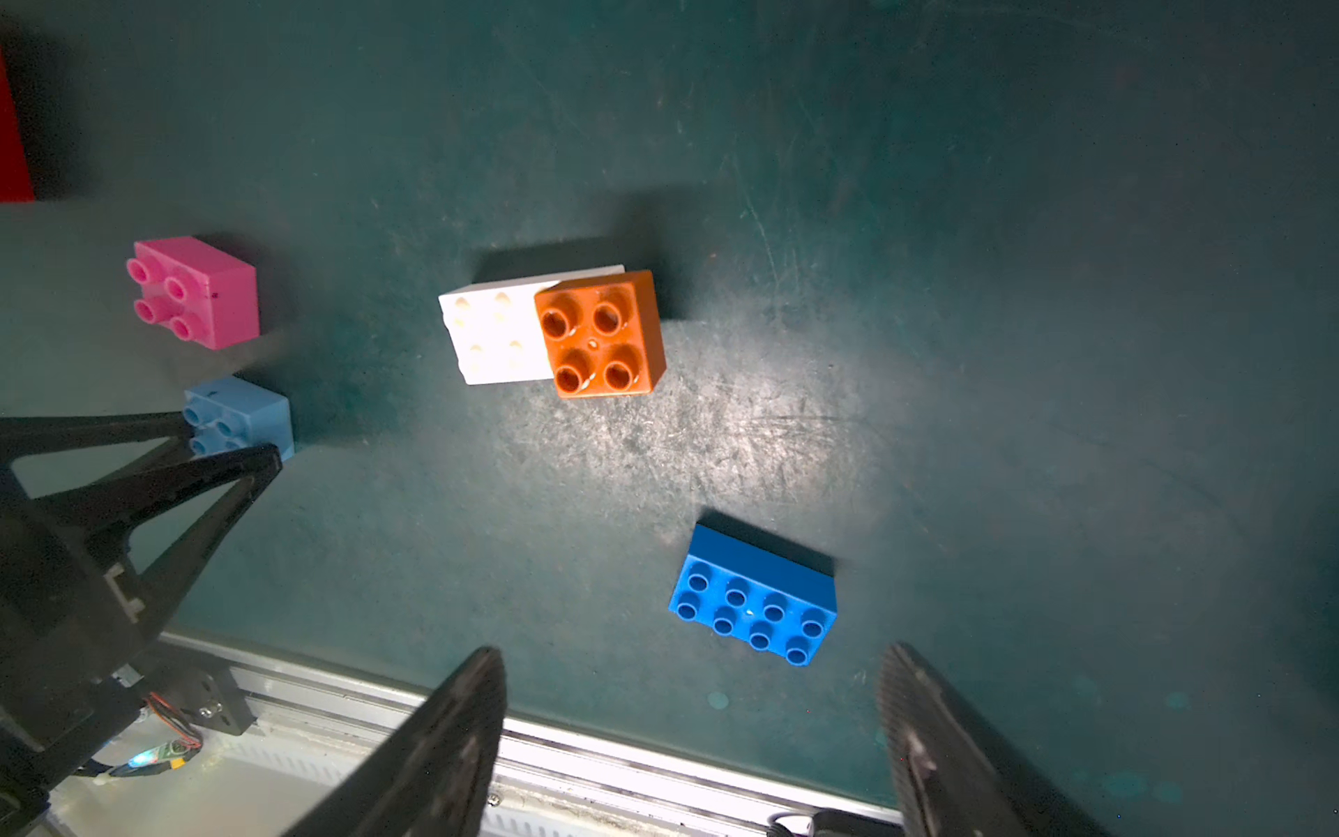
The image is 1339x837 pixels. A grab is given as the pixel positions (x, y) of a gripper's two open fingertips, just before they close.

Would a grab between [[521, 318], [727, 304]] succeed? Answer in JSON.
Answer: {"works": true}

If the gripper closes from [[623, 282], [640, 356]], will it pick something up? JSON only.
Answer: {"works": false, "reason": "too_narrow"}

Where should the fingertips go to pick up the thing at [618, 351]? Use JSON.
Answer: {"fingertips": [[517, 276], [728, 368]]}

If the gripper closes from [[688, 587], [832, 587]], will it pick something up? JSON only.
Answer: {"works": false, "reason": "too_narrow"}

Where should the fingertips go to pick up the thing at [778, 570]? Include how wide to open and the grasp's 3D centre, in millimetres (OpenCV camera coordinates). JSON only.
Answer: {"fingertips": [[663, 541], [856, 605]], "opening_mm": 86, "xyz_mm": [36, 65, 204]}

